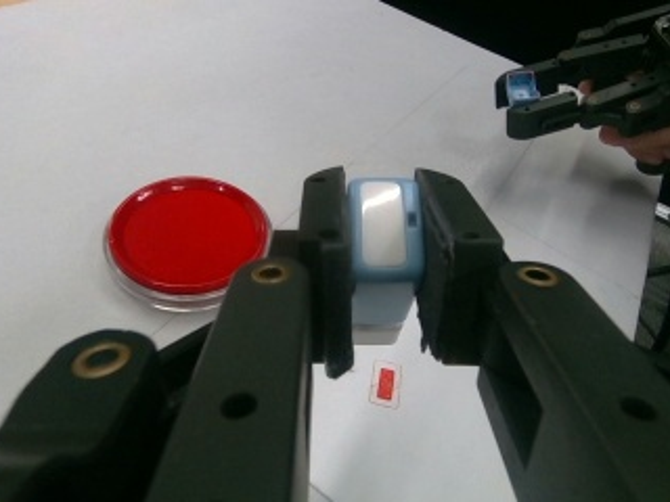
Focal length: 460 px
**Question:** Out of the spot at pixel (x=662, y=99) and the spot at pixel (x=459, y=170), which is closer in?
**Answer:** the spot at pixel (x=662, y=99)

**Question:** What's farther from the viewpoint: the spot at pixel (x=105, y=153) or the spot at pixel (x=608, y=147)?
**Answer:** The spot at pixel (x=608, y=147).

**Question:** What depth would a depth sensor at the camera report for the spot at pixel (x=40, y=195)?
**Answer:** Maybe 24.0 centimetres.

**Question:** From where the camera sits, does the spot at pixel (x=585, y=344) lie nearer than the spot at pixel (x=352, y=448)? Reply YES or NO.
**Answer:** YES.

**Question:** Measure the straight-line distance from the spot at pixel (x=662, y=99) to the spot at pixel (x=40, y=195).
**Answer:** Around 33.7 centimetres.

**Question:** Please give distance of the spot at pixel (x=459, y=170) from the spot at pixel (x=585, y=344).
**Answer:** 28.0 centimetres

